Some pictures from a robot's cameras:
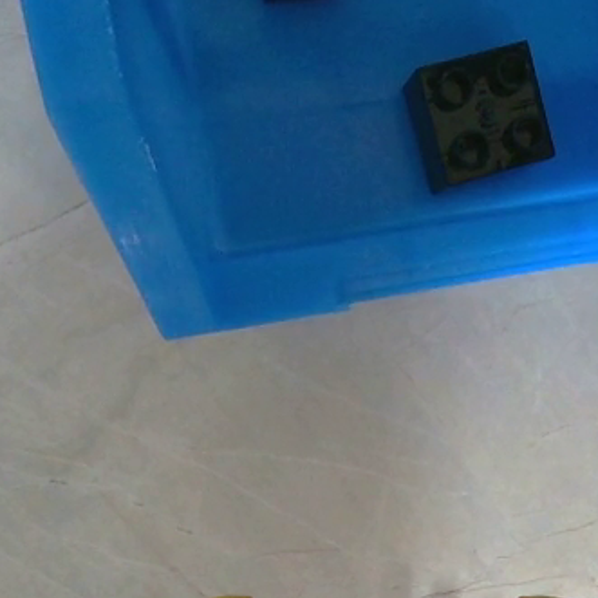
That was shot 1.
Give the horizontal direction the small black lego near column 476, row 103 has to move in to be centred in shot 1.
left

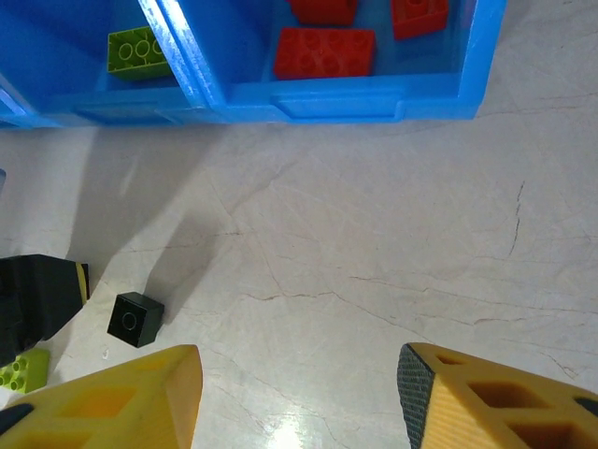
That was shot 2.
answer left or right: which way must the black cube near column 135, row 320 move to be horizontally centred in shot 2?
right

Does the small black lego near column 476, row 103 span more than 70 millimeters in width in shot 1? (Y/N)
N

